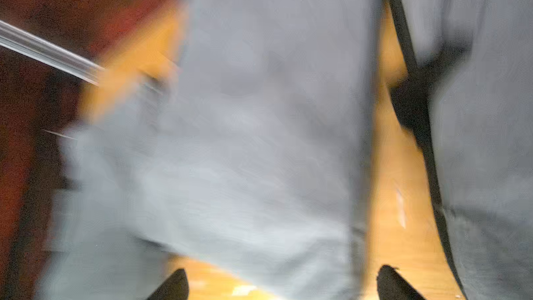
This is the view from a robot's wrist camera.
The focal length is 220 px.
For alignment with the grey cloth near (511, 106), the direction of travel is right.
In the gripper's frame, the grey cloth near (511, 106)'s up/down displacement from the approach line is 5.0 cm up.
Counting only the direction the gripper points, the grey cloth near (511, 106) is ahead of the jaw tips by 7.6 cm.
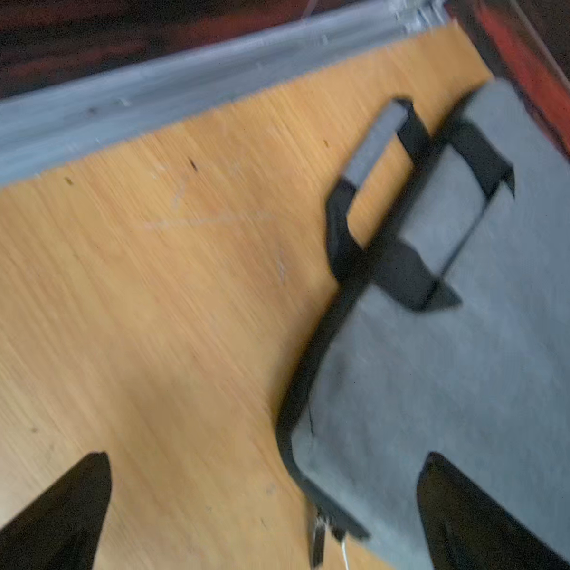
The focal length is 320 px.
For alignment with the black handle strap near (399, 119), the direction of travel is right.
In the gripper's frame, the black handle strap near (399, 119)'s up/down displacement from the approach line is 8.3 cm up.
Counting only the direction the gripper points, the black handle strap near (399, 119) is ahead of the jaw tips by 24.3 cm.
